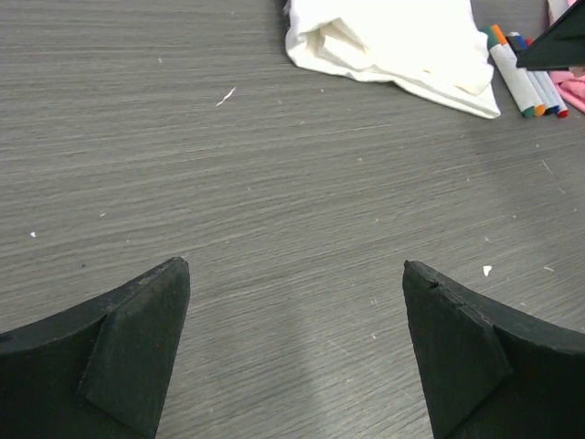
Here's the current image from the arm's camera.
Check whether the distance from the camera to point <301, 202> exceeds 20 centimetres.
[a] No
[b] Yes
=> b
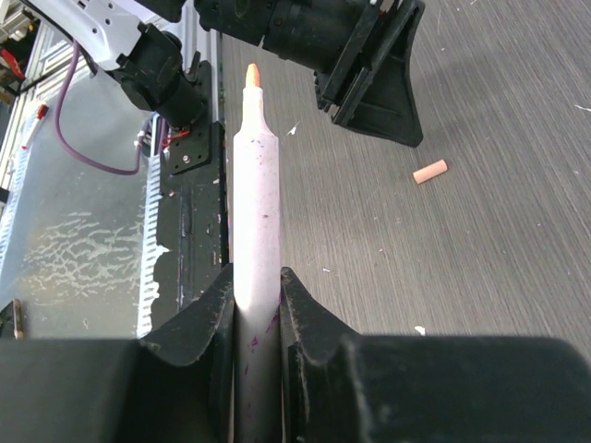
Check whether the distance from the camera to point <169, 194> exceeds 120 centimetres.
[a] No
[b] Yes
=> a
